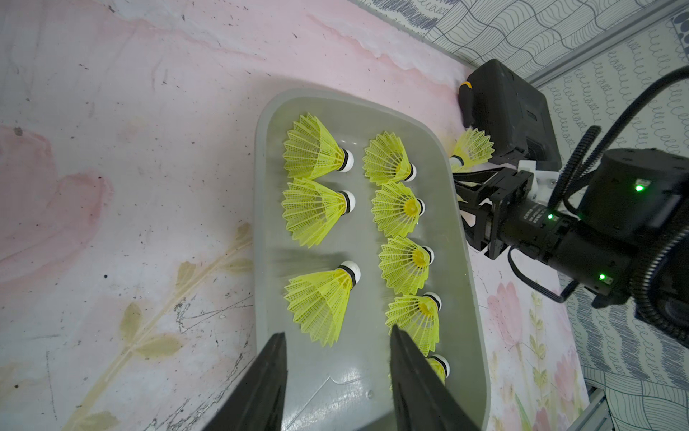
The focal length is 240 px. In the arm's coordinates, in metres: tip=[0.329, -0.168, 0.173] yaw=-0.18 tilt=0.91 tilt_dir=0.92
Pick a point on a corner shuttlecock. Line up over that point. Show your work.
Corner shuttlecock: pixel (386, 162)
Where the gripper would land: (254, 316)
Offset right in the picture ≈ 0.140 m
Offset up in the picture ≈ 0.170 m
Picture right, in the arm's axes = (cos(yaw), sin(yaw)) = (cos(-0.18), sin(-0.18)) = (0.984, -0.179)
Picture up, in the arm's axes = (-sin(yaw), cos(yaw)) = (0.179, 0.984)
Move = offset right × picture right + offset up × picture up = 0.140 × (0.984, -0.179) + 0.170 × (0.179, 0.984) = (0.168, 0.142) m
Target = tip + move = (0.329, -0.168) + (0.168, 0.142) = (0.497, -0.026) m
Distance to move = √(0.168² + 0.142²) = 0.220 m
Lined up before the move (within 0.02 m)? 0.220 ≥ 0.02, so no
